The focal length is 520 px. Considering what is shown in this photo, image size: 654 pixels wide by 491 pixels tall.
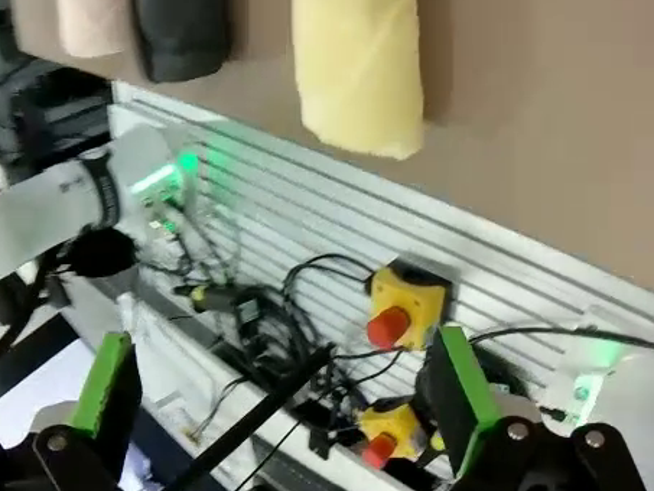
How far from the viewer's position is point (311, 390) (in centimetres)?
82.4

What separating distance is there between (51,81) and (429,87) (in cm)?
158.8

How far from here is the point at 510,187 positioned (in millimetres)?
336

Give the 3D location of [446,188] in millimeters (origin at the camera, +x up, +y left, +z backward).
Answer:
(40, -86, -367)

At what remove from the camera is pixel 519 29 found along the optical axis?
0.281 m

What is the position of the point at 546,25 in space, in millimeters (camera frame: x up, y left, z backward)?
(125, -129, -269)

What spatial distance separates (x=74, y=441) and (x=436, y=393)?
8.5 centimetres

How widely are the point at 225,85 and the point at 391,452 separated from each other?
52.1 cm

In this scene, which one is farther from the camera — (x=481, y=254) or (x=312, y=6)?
(x=481, y=254)

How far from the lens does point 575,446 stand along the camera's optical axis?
9.3 centimetres

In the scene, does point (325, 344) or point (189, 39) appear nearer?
point (189, 39)

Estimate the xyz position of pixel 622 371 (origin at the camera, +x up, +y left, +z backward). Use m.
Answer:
(-0.131, -0.302, -0.470)

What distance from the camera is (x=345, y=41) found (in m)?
0.284

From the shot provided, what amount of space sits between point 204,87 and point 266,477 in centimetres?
81.4

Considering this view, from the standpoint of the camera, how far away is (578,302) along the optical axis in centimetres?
49.7

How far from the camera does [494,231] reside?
52.5 cm

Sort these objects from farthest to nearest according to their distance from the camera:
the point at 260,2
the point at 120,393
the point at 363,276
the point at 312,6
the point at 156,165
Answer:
the point at 156,165 → the point at 363,276 → the point at 260,2 → the point at 312,6 → the point at 120,393

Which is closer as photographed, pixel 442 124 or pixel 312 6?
pixel 312 6

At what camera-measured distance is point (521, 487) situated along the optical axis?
95 millimetres

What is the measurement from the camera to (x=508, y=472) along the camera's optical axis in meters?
0.087

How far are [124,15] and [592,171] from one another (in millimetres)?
457

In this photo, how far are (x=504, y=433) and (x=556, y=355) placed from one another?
494mm

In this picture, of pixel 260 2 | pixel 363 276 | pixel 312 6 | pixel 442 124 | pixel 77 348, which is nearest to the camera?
pixel 312 6
